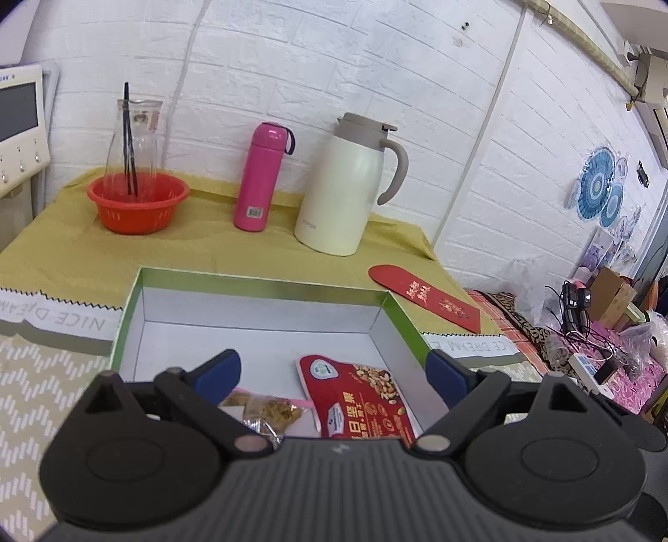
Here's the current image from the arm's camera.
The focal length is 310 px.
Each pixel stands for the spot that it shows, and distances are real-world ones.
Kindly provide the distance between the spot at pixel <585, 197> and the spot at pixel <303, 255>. The distance is about 107.7 centimeters.
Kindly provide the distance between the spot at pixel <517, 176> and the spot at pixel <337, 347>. The distance is about 73.1 centimeters.
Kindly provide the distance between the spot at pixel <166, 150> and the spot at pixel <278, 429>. The distance is about 54.0 centimeters.
